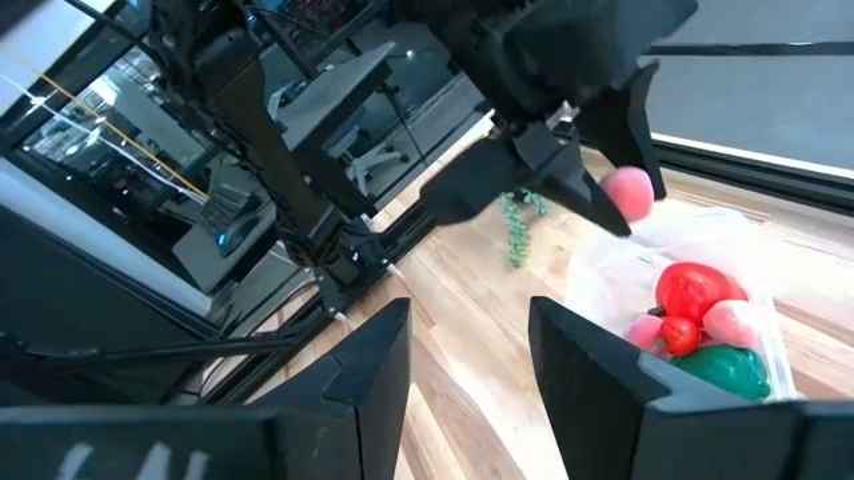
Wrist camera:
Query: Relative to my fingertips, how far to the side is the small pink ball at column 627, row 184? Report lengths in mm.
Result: Right by 100 millimetres
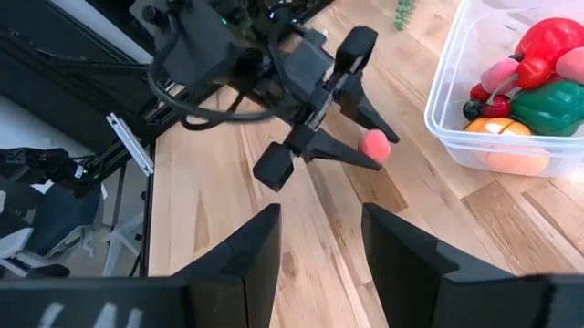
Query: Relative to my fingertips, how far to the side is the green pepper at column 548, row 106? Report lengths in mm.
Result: Right by 198 millimetres
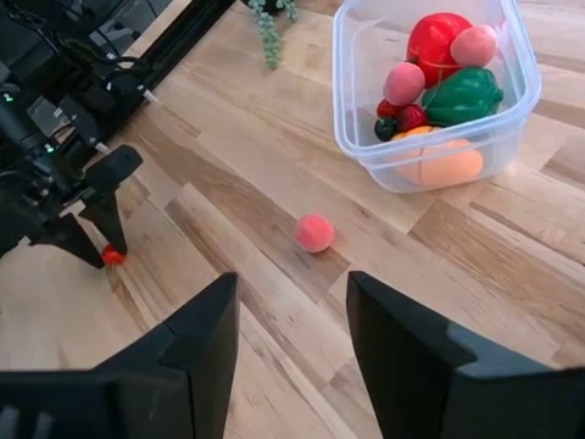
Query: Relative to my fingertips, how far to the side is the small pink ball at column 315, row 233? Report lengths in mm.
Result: Right by 33 millimetres
